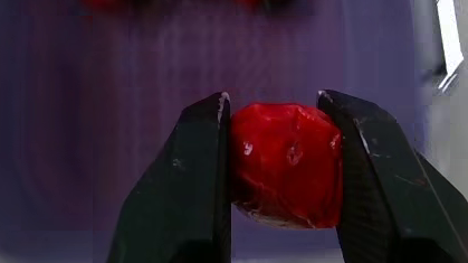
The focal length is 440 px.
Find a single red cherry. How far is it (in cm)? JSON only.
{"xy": [286, 163], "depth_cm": 7.6}
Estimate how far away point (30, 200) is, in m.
0.161
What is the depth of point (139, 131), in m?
0.184
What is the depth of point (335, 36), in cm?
18.7
